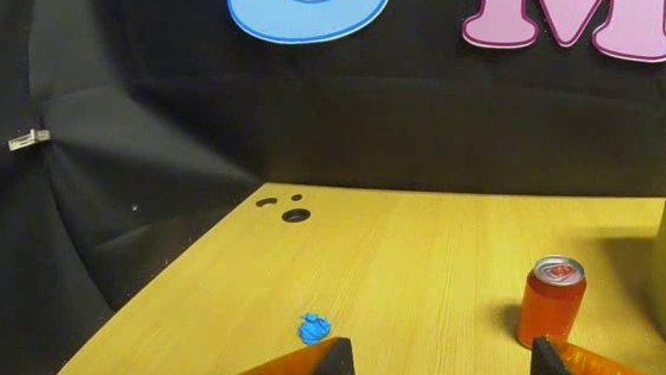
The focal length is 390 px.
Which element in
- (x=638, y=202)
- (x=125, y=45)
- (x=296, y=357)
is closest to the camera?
(x=296, y=357)

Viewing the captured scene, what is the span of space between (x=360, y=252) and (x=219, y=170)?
1.326 ft

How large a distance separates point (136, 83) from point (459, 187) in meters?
0.721

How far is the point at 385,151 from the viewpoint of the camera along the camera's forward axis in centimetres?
68.1

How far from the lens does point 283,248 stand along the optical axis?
60.4 cm

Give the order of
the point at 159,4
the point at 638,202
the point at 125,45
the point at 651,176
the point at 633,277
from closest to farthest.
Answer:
the point at 633,277 < the point at 651,176 < the point at 638,202 < the point at 159,4 < the point at 125,45

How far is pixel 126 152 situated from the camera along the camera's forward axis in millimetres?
744

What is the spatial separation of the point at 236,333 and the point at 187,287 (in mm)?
141

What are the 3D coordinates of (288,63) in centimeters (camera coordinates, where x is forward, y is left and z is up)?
(62.8, 8.6, 23.8)

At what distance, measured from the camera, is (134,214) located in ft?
2.566

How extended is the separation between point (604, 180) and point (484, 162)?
0.235 metres

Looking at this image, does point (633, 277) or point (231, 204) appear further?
point (231, 204)

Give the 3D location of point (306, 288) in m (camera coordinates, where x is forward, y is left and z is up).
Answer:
(0.500, 0.041, -0.153)

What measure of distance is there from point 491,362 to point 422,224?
0.322m

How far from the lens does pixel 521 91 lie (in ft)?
1.727

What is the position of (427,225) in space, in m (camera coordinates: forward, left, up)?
(0.612, -0.154, -0.072)

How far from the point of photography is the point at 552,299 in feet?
0.971

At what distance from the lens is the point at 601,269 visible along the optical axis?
16.39 inches

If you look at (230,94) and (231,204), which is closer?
(230,94)

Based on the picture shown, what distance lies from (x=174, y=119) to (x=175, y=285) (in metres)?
0.402

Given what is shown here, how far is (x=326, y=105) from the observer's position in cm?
65.6

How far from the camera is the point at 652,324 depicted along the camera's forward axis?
0.296m

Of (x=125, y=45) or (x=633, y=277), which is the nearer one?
(x=633, y=277)
